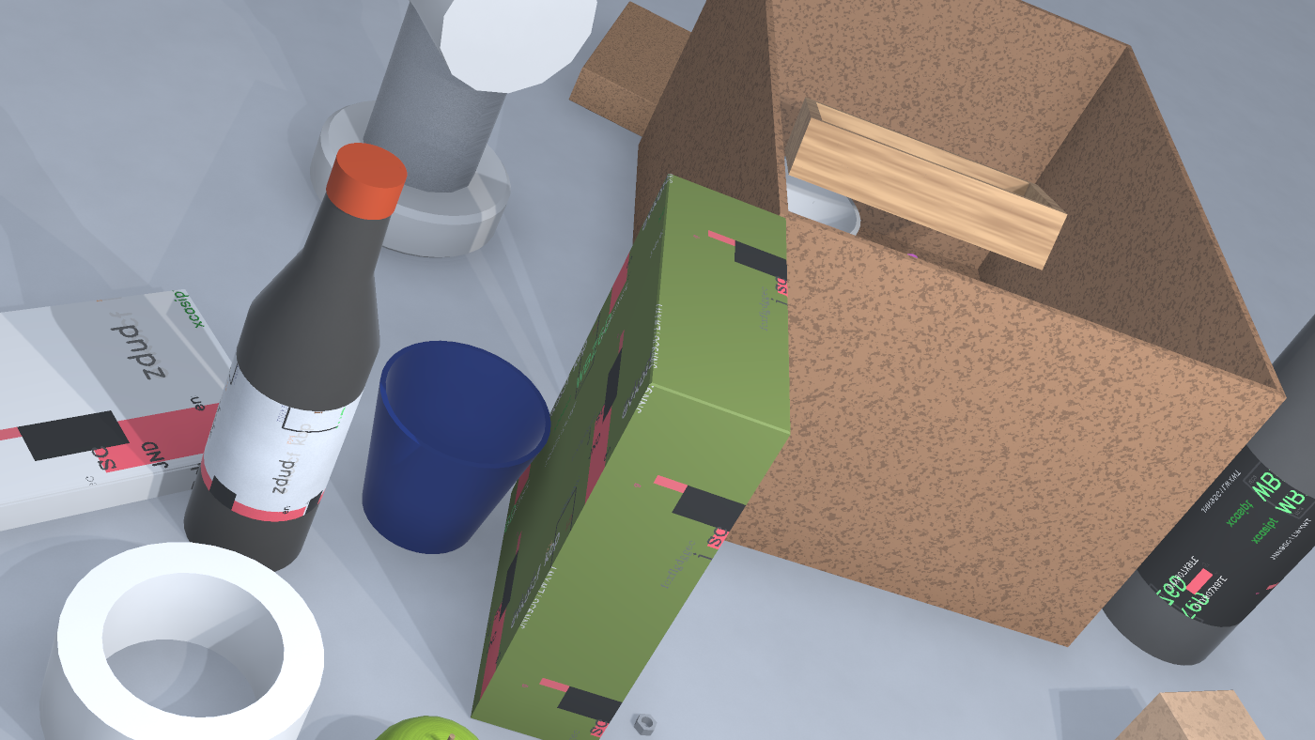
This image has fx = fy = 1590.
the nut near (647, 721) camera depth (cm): 80.5
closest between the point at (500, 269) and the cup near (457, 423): cup near (457, 423)
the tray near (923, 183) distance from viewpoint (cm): 99.5
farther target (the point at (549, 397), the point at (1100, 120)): point at (1100, 120)
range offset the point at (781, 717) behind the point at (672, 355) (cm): 19.6
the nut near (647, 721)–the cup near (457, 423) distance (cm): 18.9
